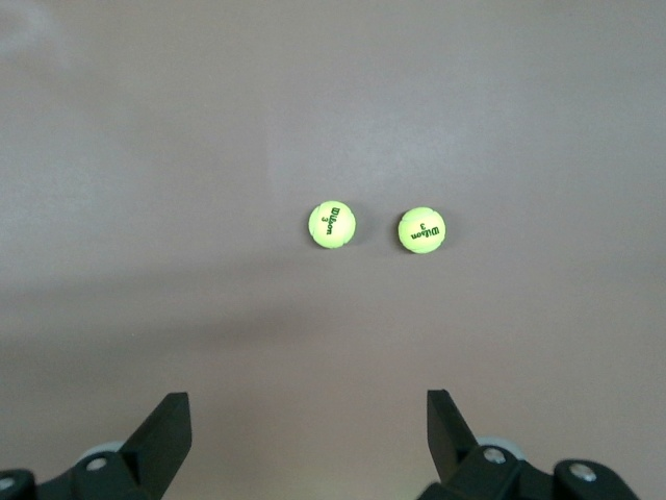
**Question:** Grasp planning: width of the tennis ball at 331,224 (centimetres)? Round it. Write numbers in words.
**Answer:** Seven centimetres.

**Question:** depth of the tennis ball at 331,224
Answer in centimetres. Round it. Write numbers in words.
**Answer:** Fifty-seven centimetres.

